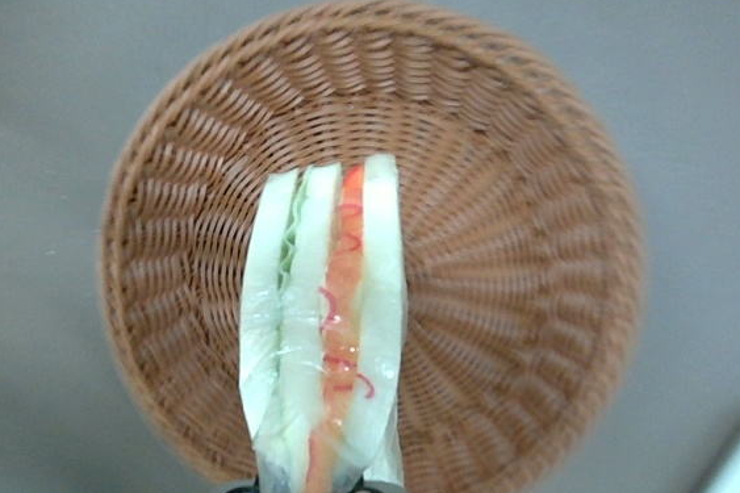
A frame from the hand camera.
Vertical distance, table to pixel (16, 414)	0 centimetres.
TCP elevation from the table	17 centimetres.
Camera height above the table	32 centimetres.
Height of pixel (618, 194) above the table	6 centimetres.
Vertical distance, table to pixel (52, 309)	0 centimetres.
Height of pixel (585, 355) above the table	5 centimetres.
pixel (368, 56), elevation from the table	4 centimetres.
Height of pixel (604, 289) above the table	5 centimetres.
